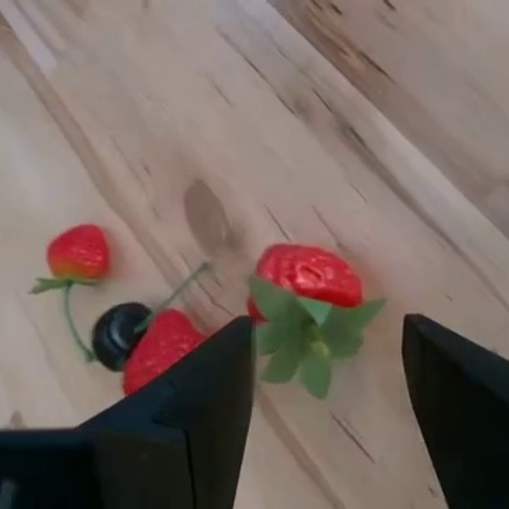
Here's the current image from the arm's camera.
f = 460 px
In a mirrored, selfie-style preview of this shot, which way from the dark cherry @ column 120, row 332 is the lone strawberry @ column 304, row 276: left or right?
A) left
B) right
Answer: A
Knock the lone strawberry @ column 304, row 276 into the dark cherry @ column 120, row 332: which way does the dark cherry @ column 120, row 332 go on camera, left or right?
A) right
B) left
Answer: B
